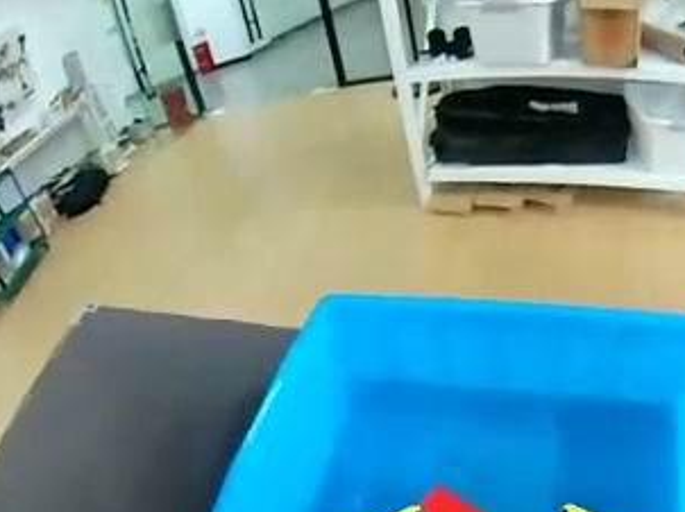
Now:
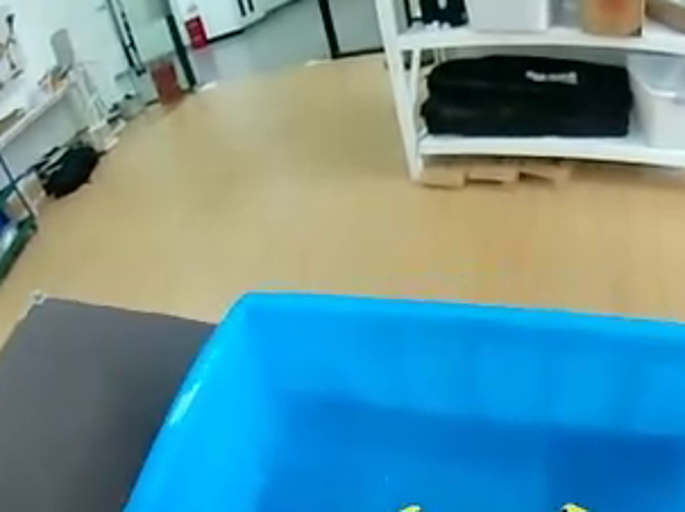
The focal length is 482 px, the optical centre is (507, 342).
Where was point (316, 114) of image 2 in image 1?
[325, 141]
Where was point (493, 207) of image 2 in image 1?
[499, 232]
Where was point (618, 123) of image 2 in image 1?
[616, 150]
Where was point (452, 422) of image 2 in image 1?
[488, 398]
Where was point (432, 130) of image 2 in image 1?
[440, 158]
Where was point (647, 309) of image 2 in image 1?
hidden
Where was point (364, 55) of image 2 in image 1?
[370, 83]
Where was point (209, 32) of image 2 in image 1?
[217, 57]
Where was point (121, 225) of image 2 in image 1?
[135, 247]
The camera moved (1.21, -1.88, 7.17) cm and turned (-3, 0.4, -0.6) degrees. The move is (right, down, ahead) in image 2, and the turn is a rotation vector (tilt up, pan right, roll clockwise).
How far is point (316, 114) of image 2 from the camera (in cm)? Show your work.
Match in image 1: (325, 141)
Lens distortion: too large to triangulate
Estimated depth ≈ 219.2 cm
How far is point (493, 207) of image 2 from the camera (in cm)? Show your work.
Match in image 1: (499, 232)
Lens distortion: small
With the camera's turn undone = (499, 232) rotated by (3, -0.4, 0.6) degrees = (497, 205)
Disparity in x = 497 − 493 = 4 px, too small to triangulate
Estimated depth ≈ 152.7 cm
